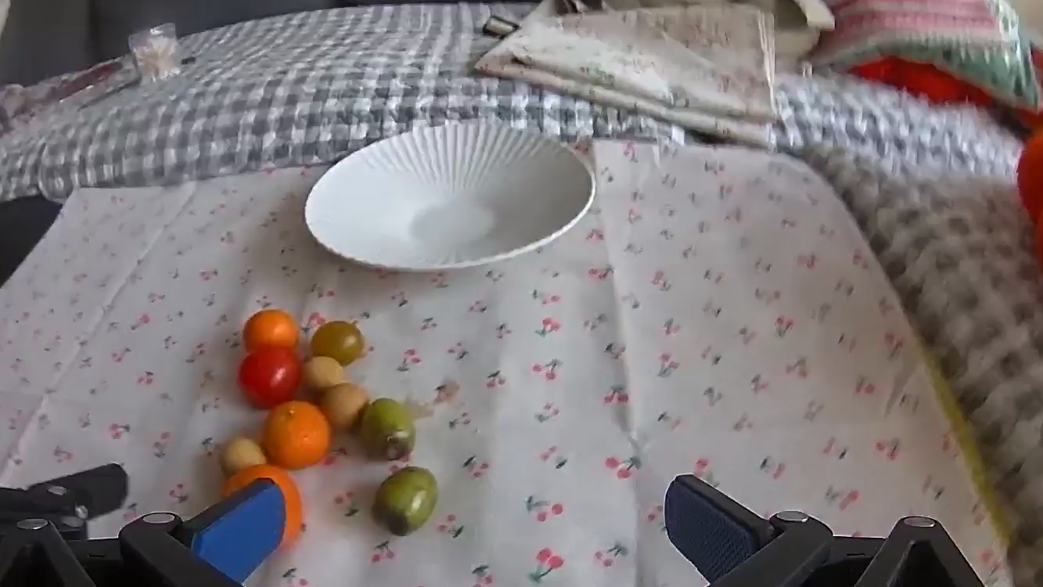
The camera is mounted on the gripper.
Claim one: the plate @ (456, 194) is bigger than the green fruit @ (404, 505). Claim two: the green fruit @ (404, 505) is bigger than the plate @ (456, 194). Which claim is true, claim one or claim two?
Claim one.
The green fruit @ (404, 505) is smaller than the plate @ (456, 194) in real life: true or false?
True.
